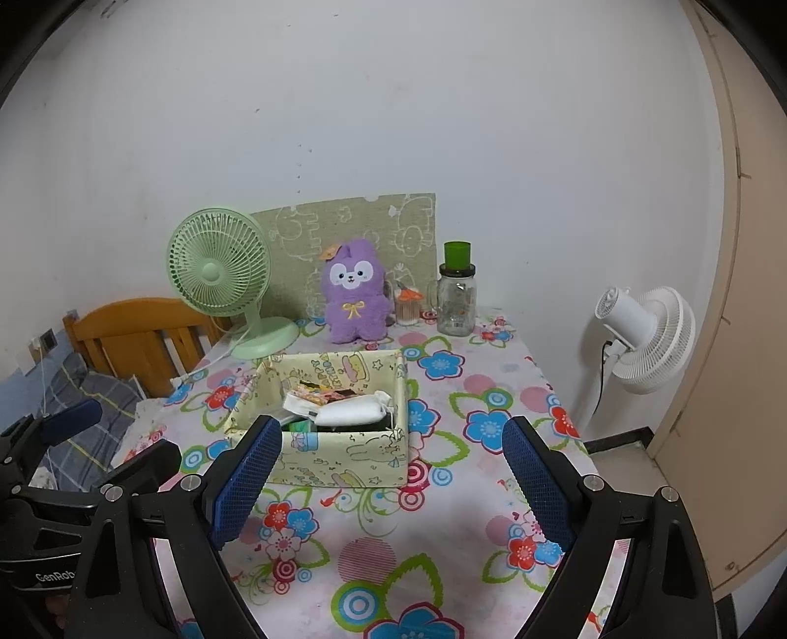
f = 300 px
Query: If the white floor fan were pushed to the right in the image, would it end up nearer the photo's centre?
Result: no
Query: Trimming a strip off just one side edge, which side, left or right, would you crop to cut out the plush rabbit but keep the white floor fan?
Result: left
